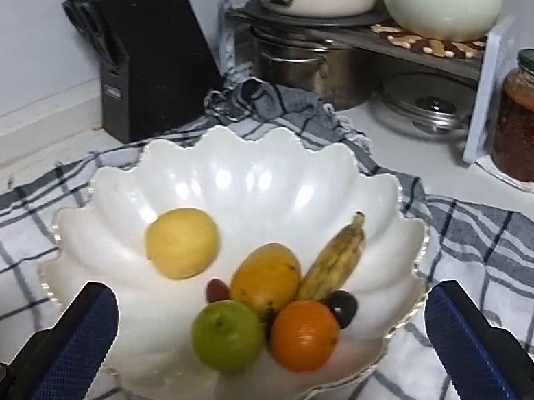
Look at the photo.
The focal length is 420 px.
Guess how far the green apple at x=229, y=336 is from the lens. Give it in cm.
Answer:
24.8 cm
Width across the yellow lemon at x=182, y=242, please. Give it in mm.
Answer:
63 mm
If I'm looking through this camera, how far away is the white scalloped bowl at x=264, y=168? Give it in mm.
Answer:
410 mm
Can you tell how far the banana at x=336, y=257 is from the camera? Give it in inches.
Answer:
12.4 in
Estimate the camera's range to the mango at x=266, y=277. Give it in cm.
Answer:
29.4 cm
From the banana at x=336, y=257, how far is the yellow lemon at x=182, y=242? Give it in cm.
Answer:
11.8 cm
